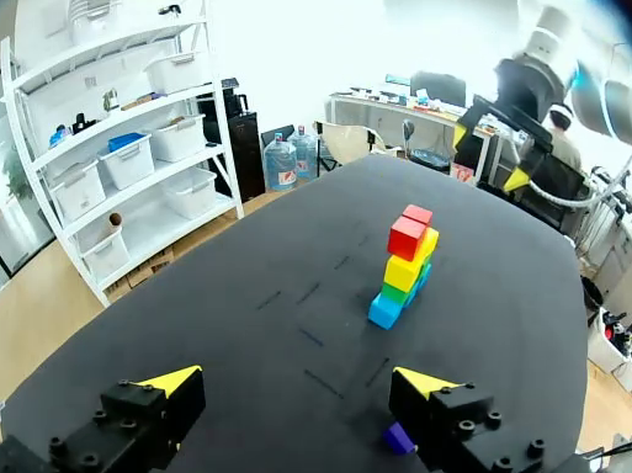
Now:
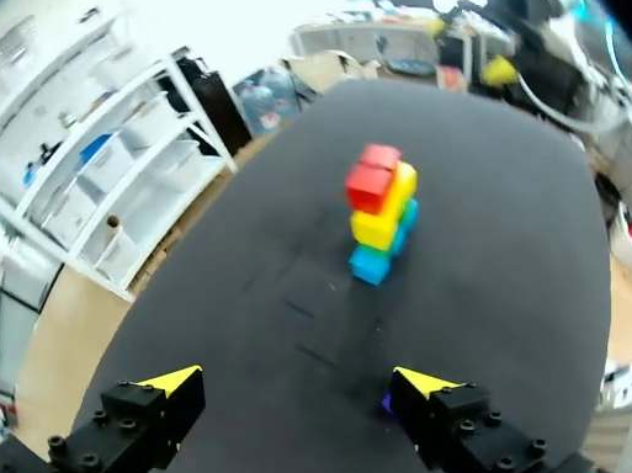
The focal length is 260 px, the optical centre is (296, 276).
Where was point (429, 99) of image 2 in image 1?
[445, 184]
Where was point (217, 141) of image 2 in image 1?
[233, 181]
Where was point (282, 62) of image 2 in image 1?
[315, 124]
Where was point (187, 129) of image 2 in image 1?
[209, 160]
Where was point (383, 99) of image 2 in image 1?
[408, 178]
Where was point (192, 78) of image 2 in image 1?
[230, 113]
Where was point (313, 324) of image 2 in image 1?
[323, 353]
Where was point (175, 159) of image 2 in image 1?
[190, 184]
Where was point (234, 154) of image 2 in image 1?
[245, 201]
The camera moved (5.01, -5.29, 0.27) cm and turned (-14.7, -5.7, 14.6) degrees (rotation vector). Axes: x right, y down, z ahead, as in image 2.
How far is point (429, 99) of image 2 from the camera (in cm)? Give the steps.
Same point in image 1: (445, 184)
Lens distortion: too large to triangulate
Depth ≈ 43.2 cm
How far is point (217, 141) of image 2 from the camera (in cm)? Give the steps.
Same point in image 1: (233, 181)
Lens distortion: too large to triangulate
Depth ≈ 146.4 cm
